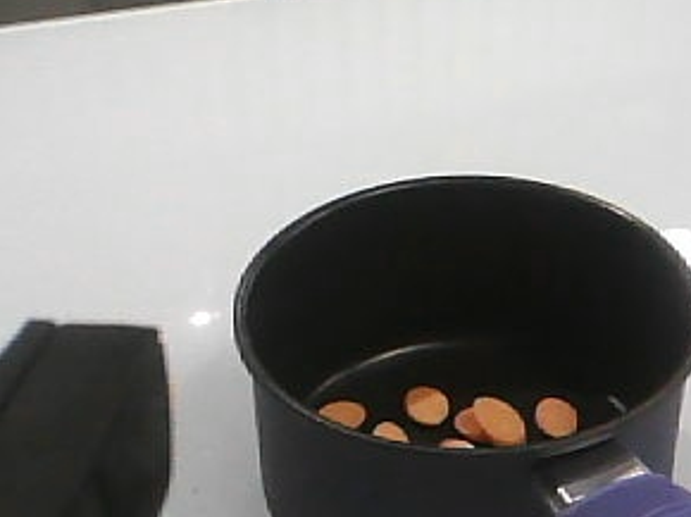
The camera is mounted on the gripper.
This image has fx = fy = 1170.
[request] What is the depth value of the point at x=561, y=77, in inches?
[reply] 31 inches.
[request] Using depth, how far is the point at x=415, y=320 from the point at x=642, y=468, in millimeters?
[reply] 177 millimeters.
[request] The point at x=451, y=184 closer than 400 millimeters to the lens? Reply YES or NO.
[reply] NO.
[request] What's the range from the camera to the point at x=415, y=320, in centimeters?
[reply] 52 centimeters.
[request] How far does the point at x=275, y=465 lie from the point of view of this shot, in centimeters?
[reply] 42 centimeters.
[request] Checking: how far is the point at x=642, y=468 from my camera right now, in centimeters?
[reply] 36 centimeters.
